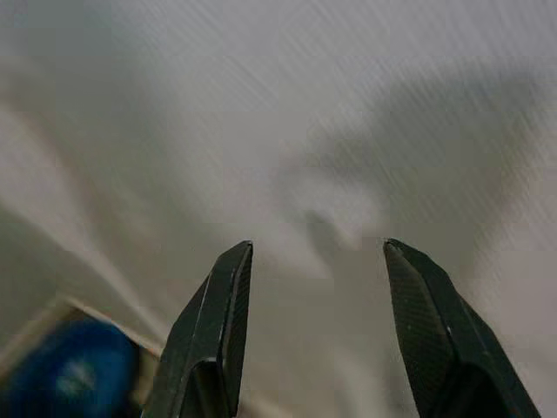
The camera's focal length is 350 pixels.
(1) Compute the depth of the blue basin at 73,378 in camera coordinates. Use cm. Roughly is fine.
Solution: 93
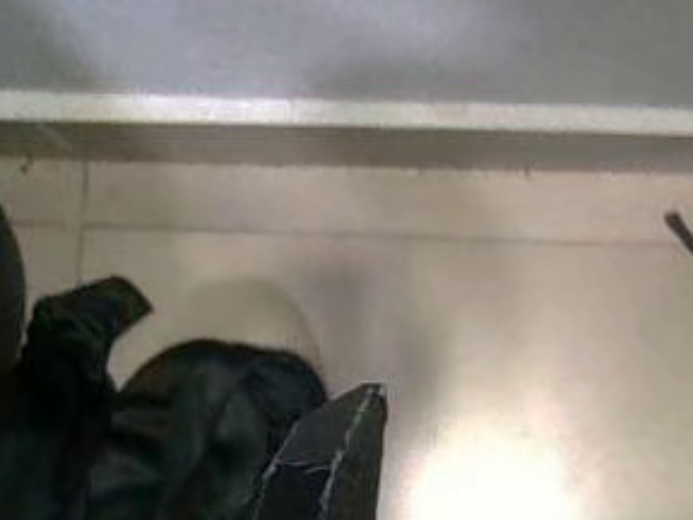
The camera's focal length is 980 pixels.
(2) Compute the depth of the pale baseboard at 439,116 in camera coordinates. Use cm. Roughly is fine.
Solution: 64
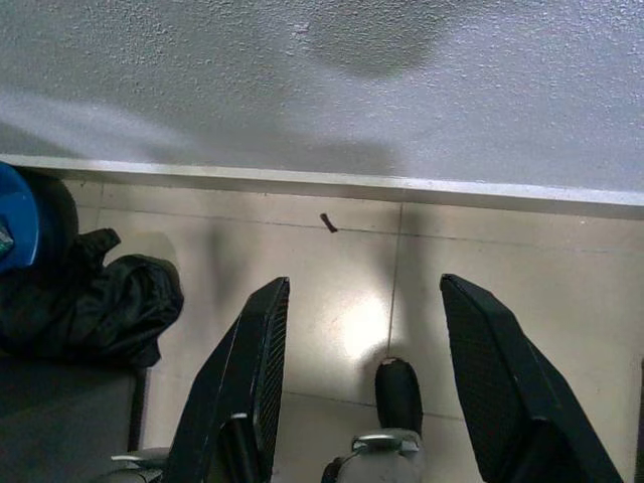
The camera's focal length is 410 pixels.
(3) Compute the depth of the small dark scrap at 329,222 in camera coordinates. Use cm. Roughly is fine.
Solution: 71
